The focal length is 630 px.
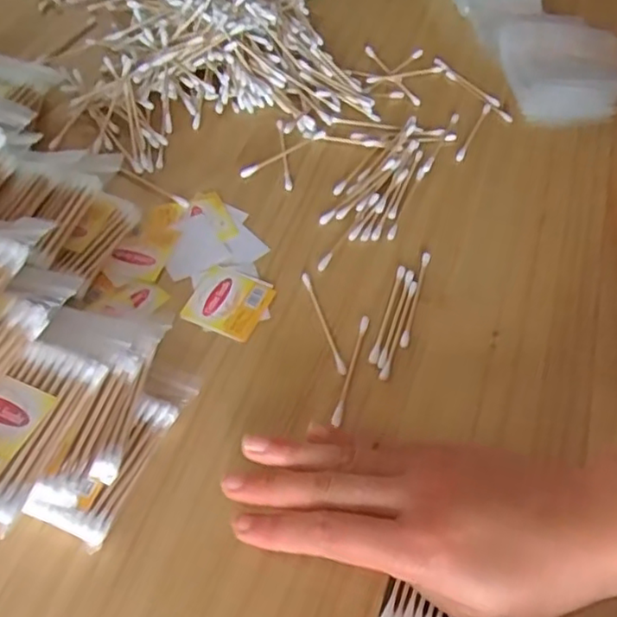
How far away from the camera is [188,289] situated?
0.373 metres

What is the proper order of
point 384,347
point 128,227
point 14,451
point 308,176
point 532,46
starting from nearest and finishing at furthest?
point 14,451 < point 384,347 < point 128,227 < point 308,176 < point 532,46

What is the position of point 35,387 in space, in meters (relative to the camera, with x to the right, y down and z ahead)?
(-0.113, 0.033, 0.263)

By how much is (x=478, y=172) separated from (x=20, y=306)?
0.320m

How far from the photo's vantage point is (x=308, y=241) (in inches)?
15.77

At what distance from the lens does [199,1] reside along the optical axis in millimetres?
462

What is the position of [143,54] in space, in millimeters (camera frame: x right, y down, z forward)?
(-120, -184, 465)

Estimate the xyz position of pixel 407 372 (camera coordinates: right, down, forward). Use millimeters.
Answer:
(55, 35, 345)

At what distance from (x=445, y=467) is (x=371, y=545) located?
5.3cm

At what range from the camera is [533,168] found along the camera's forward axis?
0.462m

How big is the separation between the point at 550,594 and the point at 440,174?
0.287 metres

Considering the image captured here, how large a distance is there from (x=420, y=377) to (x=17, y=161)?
251 mm

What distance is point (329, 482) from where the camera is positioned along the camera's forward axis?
0.893ft

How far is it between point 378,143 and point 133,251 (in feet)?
0.625

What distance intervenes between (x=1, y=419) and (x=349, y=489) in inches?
5.69

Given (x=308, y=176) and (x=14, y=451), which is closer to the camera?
(x=14, y=451)

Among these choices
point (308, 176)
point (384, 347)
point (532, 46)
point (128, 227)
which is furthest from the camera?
point (532, 46)

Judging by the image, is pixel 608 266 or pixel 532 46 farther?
pixel 532 46

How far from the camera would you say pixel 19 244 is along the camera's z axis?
0.272 meters

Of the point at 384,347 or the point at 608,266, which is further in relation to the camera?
the point at 608,266

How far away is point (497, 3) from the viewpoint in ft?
1.803

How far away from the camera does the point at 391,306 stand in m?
0.371

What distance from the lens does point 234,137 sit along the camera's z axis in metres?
0.458
